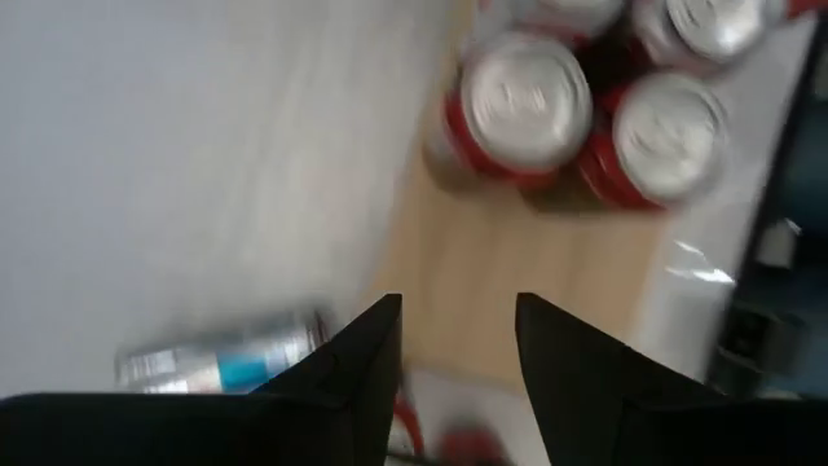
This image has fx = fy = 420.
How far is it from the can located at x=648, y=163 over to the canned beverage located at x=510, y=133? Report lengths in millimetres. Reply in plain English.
The straight-line distance between the can located at x=648, y=163 and the canned beverage located at x=510, y=133 is 61 millimetres.
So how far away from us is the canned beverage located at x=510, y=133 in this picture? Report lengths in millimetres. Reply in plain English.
Measured from the camera, the canned beverage located at x=510, y=133 is 169 millimetres away.
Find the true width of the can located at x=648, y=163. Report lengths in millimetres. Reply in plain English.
Width-wise, the can located at x=648, y=163 comes in at 62 millimetres.
